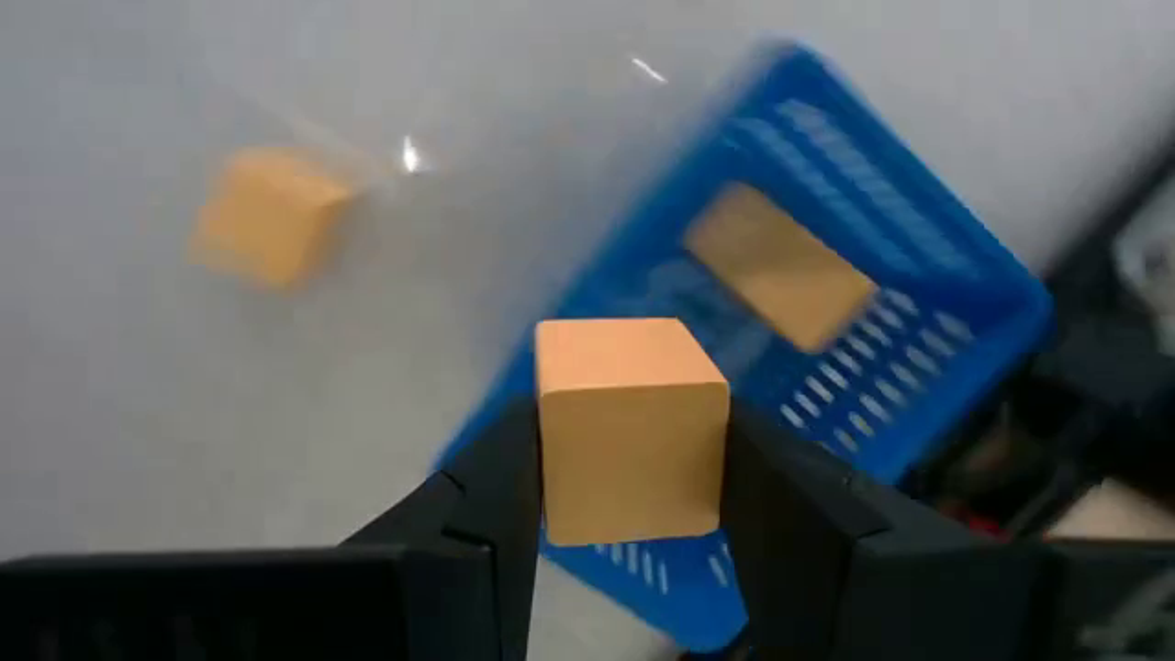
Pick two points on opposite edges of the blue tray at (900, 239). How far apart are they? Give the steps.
True size ≈ 11.0 cm
Edges: (669, 176), (963, 414)
Apparent size = √((963 - 669)² + (414 - 176)²) = 378 px
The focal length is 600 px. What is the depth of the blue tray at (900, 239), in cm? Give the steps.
Distance = focal length · true size / apparent size = 600 · 11.0 / 378 = 17.5 cm
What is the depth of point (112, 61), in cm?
19.0
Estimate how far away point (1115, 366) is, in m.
0.196
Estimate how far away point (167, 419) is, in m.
0.227
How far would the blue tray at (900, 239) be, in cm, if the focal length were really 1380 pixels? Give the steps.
Distance = focal length · true size / apparent size = 1380 · 11.0 / 378 = 40.2 cm
